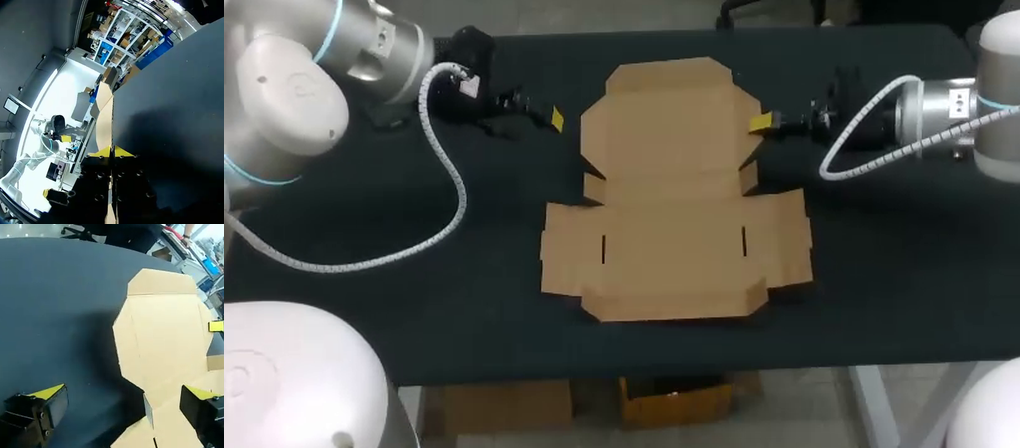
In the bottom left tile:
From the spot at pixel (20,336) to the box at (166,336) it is 23 cm.
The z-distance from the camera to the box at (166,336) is 25 cm.
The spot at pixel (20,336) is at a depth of 22 cm.
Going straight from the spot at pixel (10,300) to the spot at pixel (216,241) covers 511 cm.
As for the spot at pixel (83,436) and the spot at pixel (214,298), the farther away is the spot at pixel (214,298).
